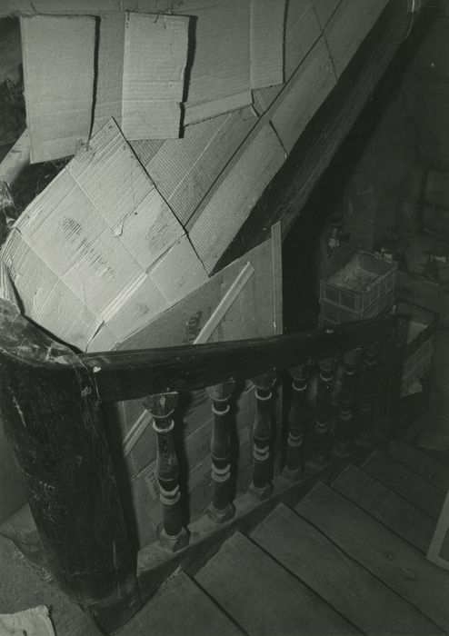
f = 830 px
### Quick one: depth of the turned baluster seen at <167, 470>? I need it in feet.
It's 10.6 ft away.

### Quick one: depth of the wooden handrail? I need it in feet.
It's 10.3 ft away.

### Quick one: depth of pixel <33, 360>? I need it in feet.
It's 8.6 ft away.

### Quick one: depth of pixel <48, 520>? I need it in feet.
It's 9.4 ft away.

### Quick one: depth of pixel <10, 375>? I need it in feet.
It's 8.7 ft away.

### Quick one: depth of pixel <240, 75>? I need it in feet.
It's 10.6 ft away.

